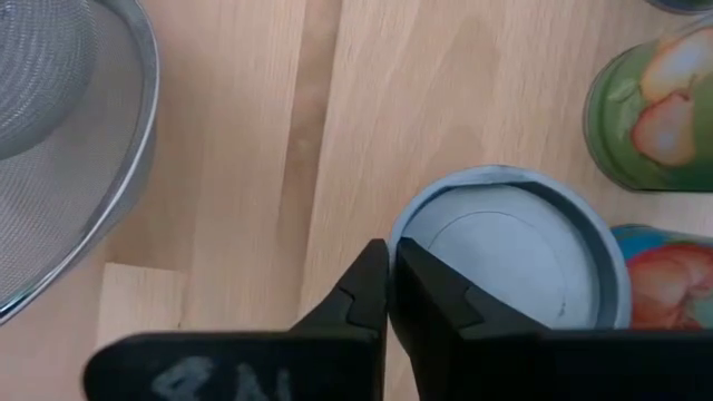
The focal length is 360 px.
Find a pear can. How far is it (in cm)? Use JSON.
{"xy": [650, 101], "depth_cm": 12.6}
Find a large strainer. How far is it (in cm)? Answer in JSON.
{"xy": [78, 43], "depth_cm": 13.7}
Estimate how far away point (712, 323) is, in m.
0.101
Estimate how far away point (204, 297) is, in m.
0.200
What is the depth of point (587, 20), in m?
0.156
